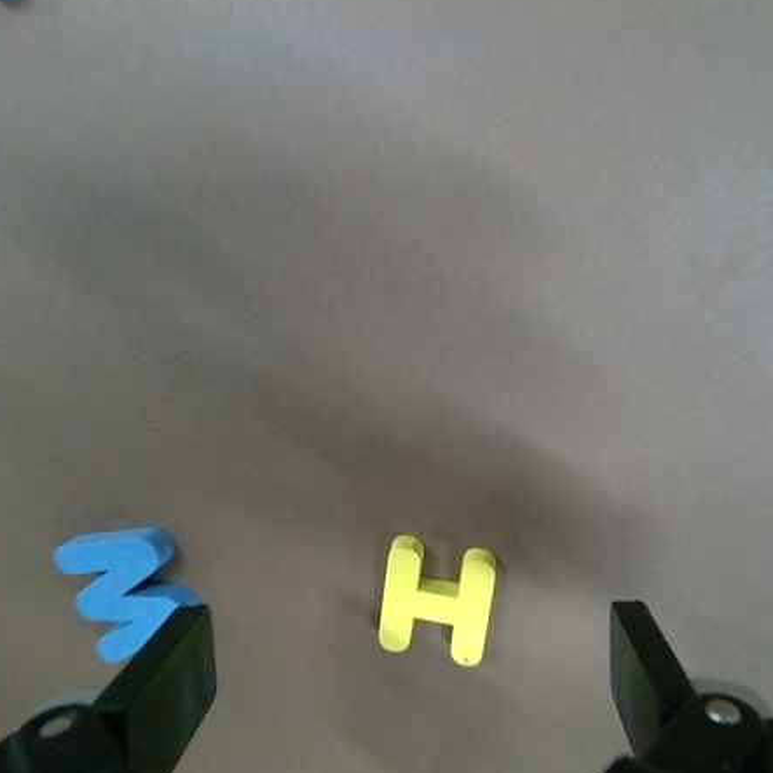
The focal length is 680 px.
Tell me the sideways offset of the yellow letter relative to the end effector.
left 1 mm
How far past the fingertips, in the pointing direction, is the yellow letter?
17 mm
